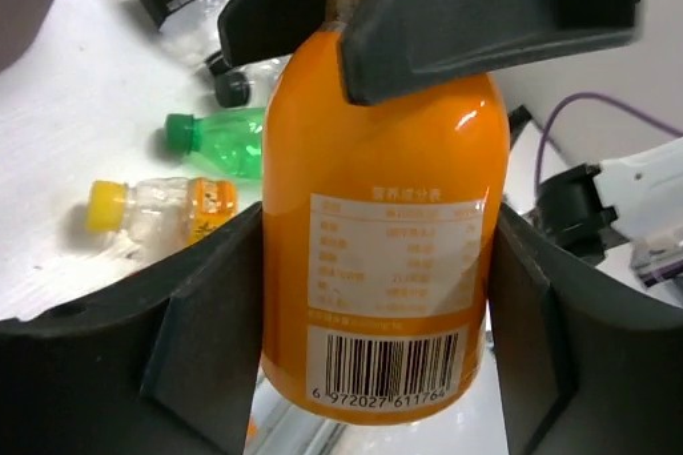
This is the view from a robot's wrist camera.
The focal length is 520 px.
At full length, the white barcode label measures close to 35 mm.
